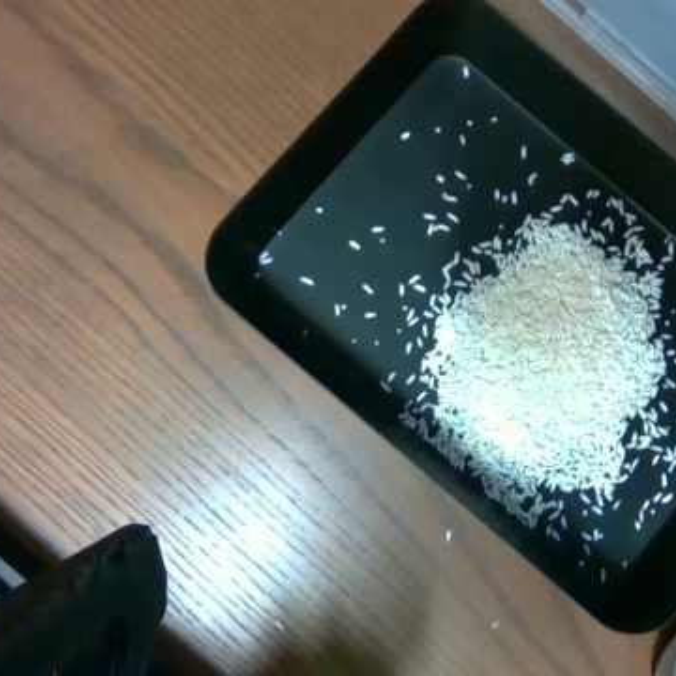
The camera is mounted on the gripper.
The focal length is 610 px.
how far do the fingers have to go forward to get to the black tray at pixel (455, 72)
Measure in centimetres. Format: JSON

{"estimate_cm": 28}

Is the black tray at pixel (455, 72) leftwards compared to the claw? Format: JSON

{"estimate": false}

